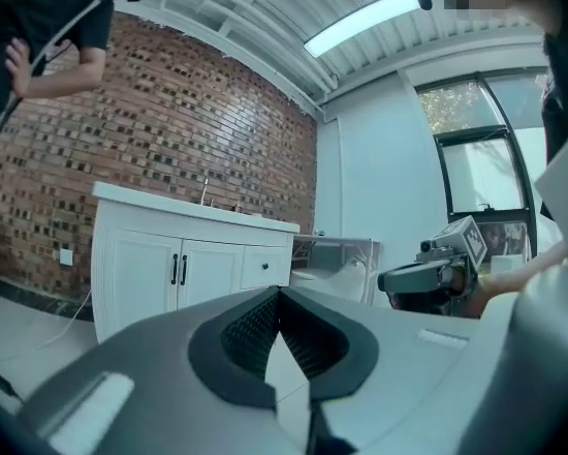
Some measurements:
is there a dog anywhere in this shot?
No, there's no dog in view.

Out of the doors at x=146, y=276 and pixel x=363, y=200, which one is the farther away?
pixel x=363, y=200

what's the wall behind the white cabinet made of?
It's made of brick.

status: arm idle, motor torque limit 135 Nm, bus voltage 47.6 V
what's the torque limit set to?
The motor torque limit is 135 Nm.

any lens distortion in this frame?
Yes, strong wide-angle distortion

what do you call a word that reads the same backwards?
A palindrome

